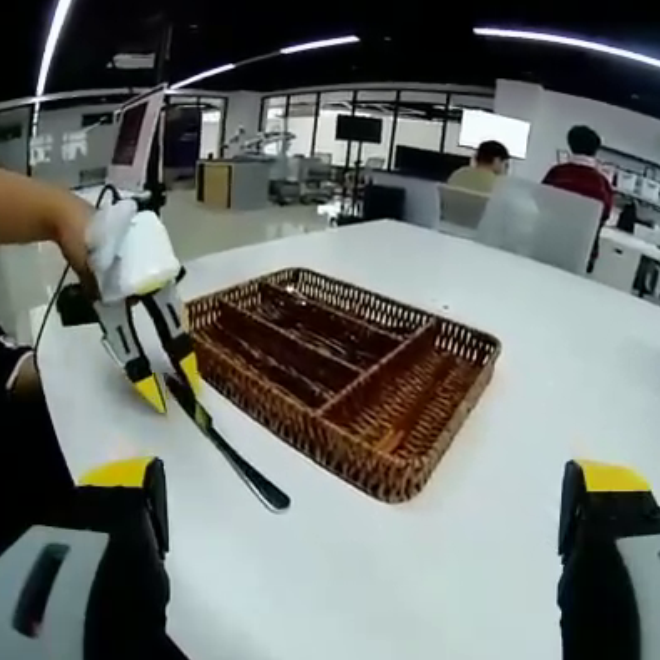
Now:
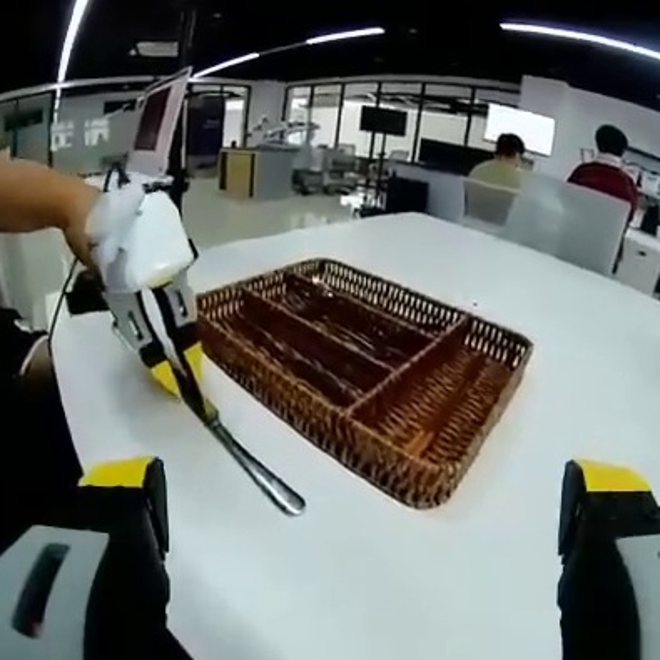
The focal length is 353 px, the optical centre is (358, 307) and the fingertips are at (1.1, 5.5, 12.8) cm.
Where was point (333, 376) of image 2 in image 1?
[307, 380]
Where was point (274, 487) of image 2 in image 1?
[260, 486]
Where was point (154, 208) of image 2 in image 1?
[145, 217]
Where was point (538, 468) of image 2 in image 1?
[512, 461]
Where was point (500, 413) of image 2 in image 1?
[469, 410]
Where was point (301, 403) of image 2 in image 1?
[275, 406]
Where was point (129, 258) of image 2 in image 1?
[124, 264]
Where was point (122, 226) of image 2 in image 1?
[118, 234]
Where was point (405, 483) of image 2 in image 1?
[376, 479]
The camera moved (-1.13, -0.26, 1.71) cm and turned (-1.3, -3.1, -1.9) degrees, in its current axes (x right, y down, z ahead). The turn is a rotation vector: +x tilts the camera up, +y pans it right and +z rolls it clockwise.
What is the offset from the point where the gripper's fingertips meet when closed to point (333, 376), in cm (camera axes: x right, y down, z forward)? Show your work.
In image 1: (307, 380)
Lens distortion: small
Without the rotation = (307, 380) rotated by (1.3, 3.1, 1.9) degrees = (324, 370)
Parallax in x = 324 − 333 = -9 px, too small to triangulate
Estimated depth ≈ 37.0 cm
Right of the camera = (x − centre x) × depth ÷ focal length = (333 − 358) × 37.0 ÷ 353 = -2.6 cm
Down from the camera = (y − centre y) × depth ÷ focal length = (376 − 307) × 37.0 ÷ 353 = 7.2 cm
From the fingertips = (right, down, depth) − fingertips = (-2.6, 7.2, 37.0) − (1.1, 5.5, 12.8) = (-3.7, 1.7, 24.2) cm
If I closed now, would that point be between the fingertips? no
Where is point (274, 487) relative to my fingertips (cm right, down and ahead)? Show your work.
In image 1: (260, 486)
Lens distortion: too large to triangulate
Estimated depth ≈ 24.5 cm
Right of the camera ≈ -6.6 cm
Down from the camera ≈ 14.1 cm
From the fingertips = (right, down, depth) − fingertips = (-6.6, 14.1, 24.5) − (1.1, 5.5, 12.8) = (-7.7, 8.6, 11.7) cm
If I closed now, would that point be between the fingertips? no
